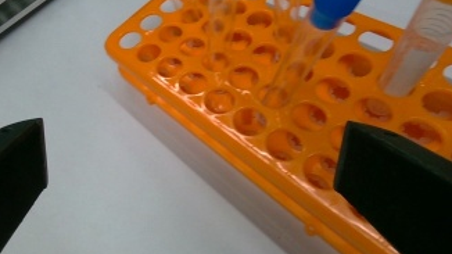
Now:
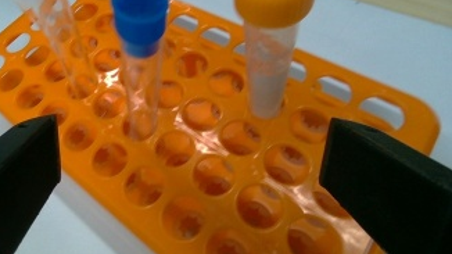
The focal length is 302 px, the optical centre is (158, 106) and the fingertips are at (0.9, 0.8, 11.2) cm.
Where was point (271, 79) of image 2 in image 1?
[427, 56]
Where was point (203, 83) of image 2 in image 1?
[332, 65]
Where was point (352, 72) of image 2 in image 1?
out of view
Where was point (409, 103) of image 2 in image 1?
out of view
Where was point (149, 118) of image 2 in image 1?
[294, 86]
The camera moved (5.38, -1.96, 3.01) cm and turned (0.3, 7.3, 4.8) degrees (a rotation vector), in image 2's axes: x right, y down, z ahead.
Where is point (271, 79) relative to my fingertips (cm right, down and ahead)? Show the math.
Match in image 1: (427, 56)
Lens distortion: small
With the camera's turn undone = (427, 56) rotated by (-0.3, -7.3, -4.8) degrees = (360, 44)
Parallax in x = 360 - 271 = 89 px
Pixels from centre = 360 - 158 = 202 px
Depth = (focal length * move right - pixels from centre * move ahead) / parallax = (302 * 5.38 - 202 * 3.01) / 89 = (1624.76 - 608.02) / 89 = 1016.74 / 89 = 11.4 cm
Right of the camera = (x - centre x) * depth / focal length = (271 - 158) * 11.4 / 302 = 4.3 cm
Down from the camera = (y - centre y) * depth / focal length = (79 - 106) * 11.4 / 302 = -1.0 cm
Offset = (right, down, depth) - fingertips = (4.3, -1.0, 11.4) - (0.9, 0.8, 11.2) = (3.4, -1.8, 0.2) cm
Would the fingertips close on that exact spot? maybe
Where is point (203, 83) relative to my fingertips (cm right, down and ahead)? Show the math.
Match in image 1: (332, 65)
Lens distortion: small
With the camera's turn undone = (332, 65) rotated by (-0.3, -7.3, -4.8) degrees = (280, 57)
Parallax in x = 280 - 203 = 77 px
Pixels from centre = 280 - 158 = 122 px
Depth = (focal length * move right - pixels from centre * move ahead) / parallax = (302 * 5.38 - 122 * 3.01) / 77 = (1624.76 - 367.22) / 77 = 1257.54 / 77 = 16.3 cm
Right of the camera = (x - centre x) * depth / focal length = (203 - 158) * 16.3 / 302 = 2.4 cm
Down from the camera = (y - centre y) * depth / focal length = (83 - 106) * 16.3 / 302 = -1.2 cm
Offset = (right, down, depth) - fingertips = (2.4, -1.2, 16.3) - (0.9, 0.8, 11.2) = (1.5, -2.0, 5.1) cm
Would the fingertips close on that exact spot? no
